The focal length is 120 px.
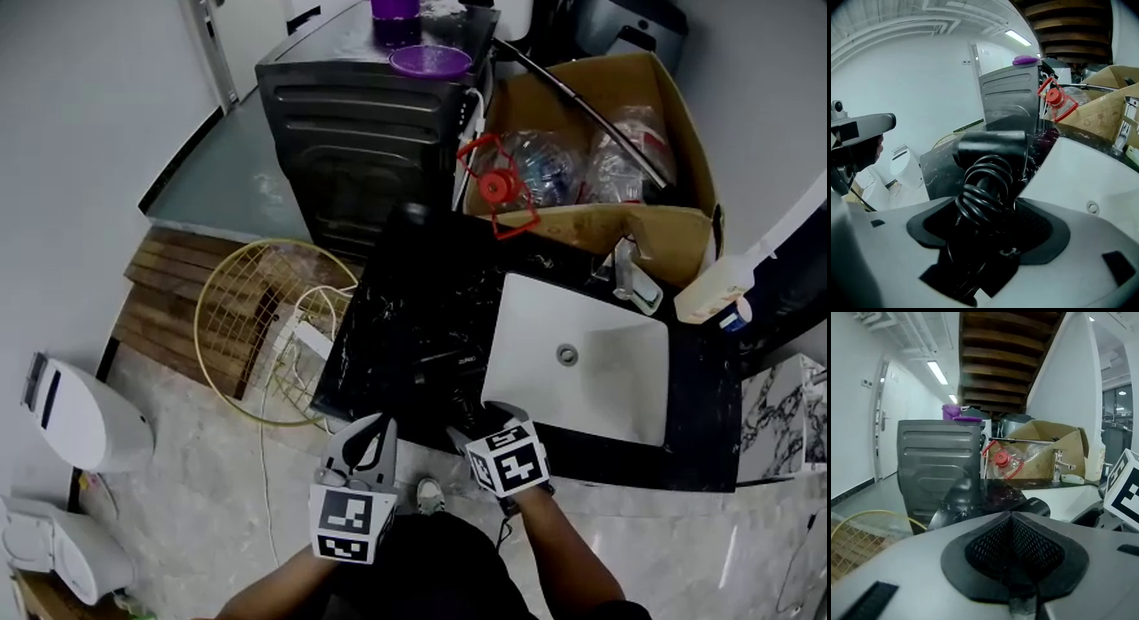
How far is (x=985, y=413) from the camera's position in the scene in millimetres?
1434

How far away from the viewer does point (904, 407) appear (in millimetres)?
2232

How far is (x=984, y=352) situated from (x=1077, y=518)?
6.823 ft

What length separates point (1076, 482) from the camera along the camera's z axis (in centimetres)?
52.1

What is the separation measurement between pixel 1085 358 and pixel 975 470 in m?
1.534

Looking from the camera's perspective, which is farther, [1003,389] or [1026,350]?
[1003,389]

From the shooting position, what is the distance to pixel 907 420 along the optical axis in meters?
0.639

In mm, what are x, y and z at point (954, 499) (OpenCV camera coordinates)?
(-102, 112, 401)

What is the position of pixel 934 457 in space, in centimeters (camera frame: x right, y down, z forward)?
(-29.1, -4.8, 68.8)

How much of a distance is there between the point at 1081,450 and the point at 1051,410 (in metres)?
1.229

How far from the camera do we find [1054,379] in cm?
127.3

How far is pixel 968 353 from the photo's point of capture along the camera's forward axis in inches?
52.02

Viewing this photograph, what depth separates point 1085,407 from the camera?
2.727 ft

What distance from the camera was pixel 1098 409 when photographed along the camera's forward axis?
27.94 inches

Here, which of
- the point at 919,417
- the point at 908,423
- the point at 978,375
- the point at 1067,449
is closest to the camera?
the point at 1067,449

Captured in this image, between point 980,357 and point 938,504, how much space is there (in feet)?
6.254

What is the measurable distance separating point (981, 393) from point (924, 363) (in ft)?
5.360

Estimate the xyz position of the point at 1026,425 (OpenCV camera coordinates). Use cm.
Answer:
(35.8, -35.8, 98.2)

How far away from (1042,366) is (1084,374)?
942mm

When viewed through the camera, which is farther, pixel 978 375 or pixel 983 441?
pixel 978 375

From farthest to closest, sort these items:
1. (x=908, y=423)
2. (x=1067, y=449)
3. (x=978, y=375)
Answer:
(x=978, y=375), (x=908, y=423), (x=1067, y=449)

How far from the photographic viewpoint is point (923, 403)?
2912 millimetres

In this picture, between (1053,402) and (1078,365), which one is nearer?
(1078,365)
